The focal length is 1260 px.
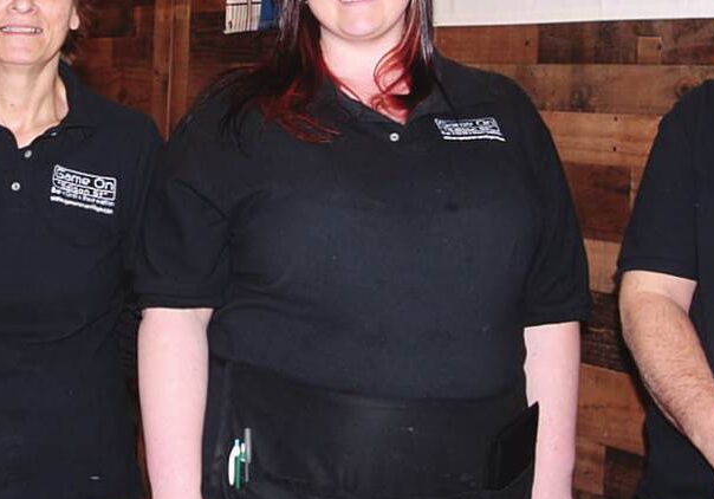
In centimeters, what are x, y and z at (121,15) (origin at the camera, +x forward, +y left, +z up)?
(402, 77, 76)

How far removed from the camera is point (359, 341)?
67.1 inches

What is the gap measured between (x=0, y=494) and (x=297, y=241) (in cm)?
61

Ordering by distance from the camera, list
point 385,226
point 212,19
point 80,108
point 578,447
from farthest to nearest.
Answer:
1. point 212,19
2. point 578,447
3. point 80,108
4. point 385,226

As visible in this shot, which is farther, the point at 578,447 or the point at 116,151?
the point at 578,447

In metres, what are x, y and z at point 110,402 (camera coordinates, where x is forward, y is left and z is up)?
(2.00, 0.39, -0.24)

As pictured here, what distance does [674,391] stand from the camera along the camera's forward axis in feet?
6.27

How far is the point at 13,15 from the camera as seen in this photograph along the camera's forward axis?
1.94m

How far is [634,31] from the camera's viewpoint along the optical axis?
2.56 meters

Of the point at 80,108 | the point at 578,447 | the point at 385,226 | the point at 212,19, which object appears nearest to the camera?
the point at 385,226

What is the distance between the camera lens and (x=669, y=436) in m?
1.99

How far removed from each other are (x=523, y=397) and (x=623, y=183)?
3.07 feet

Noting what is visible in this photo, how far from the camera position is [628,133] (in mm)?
2615

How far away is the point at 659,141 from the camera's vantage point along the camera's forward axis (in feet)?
6.64

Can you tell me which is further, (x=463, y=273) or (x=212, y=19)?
(x=212, y=19)

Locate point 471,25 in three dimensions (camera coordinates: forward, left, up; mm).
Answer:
(2865, -257, 509)

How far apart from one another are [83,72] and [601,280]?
217 centimetres

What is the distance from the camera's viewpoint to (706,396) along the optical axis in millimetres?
1874

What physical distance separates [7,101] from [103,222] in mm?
257

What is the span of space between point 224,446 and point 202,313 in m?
0.19

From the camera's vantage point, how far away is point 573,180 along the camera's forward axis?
2.73m

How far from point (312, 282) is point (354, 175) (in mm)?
157

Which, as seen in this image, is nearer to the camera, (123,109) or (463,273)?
(463,273)
